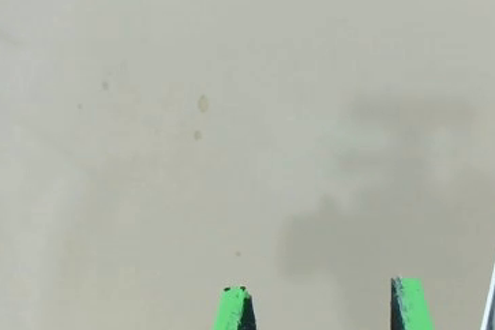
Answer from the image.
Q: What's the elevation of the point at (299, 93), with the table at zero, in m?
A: 0.000 m
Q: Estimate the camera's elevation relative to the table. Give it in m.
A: 0.343 m
